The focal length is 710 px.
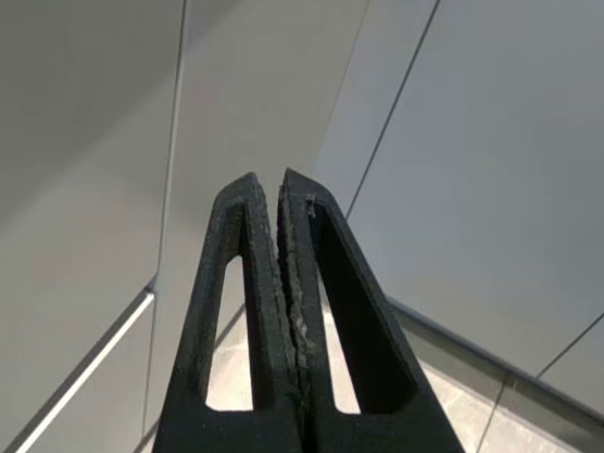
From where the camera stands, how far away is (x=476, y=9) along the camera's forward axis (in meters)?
0.673

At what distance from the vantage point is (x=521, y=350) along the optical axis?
96.9 cm

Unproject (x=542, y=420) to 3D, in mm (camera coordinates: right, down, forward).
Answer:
(330, 273, 1049)

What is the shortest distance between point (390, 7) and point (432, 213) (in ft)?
0.874

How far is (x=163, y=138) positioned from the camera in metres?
0.413

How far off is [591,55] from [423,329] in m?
0.514

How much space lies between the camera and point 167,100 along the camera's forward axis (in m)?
0.389

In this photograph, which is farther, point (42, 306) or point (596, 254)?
point (596, 254)

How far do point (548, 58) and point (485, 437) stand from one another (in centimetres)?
56.7

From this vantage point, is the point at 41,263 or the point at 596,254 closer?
the point at 41,263

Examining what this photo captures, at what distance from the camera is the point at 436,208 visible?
33.87 inches

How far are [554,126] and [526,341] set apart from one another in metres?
0.338

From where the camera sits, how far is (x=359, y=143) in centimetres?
84.2

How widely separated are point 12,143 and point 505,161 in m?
0.600

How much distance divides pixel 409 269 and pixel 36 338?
0.635 metres

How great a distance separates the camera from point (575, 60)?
66.9 centimetres

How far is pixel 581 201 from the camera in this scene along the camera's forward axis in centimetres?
77.3

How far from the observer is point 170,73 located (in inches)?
14.72

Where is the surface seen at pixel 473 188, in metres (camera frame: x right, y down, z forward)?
(0.184, -0.042, 0.819)

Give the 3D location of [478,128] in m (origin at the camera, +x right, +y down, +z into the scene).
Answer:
(0.177, -0.101, 0.762)
